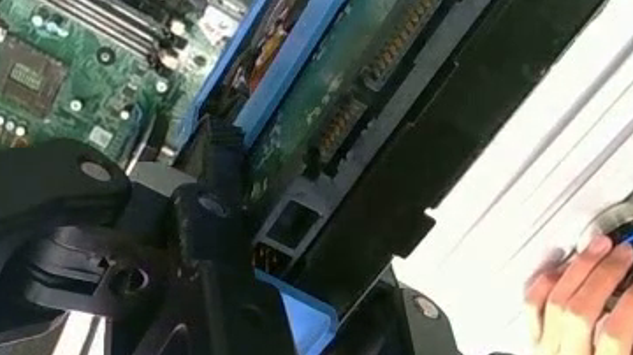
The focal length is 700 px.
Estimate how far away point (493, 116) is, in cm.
11.1
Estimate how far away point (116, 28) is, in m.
0.41
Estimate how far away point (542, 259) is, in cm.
50.8
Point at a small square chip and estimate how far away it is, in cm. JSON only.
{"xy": [29, 78], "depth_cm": 43.9}
